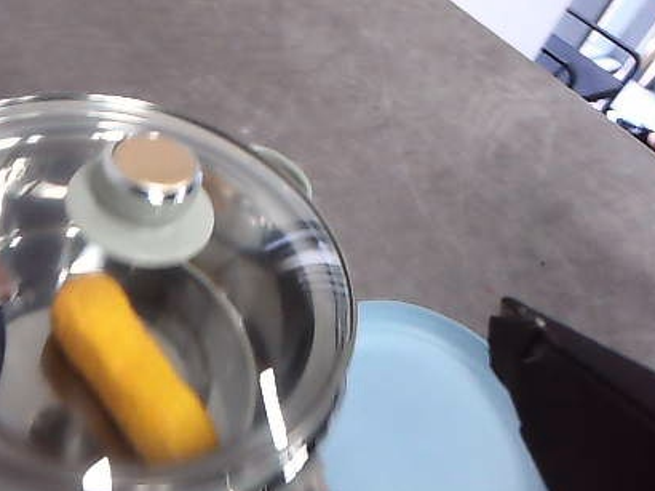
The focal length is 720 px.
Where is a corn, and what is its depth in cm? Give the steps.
Pixel: (103, 336)
Edge pixels: (97, 395), (160, 351)
Size in pixels = sqrt((160 - 97)^2 + (395 - 351)^2) = 77 px
True size ≈ 4.0 cm
Depth = focal length * true size / size in pixels = 720 * 4.0 / 77 = 37.4 cm
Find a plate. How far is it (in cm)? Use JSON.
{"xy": [433, 477], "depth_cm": 47.0}
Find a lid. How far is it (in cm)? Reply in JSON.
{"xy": [21, 194], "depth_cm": 40.5}
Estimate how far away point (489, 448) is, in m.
0.101
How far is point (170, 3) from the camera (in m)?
0.862
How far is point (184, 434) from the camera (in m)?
0.357
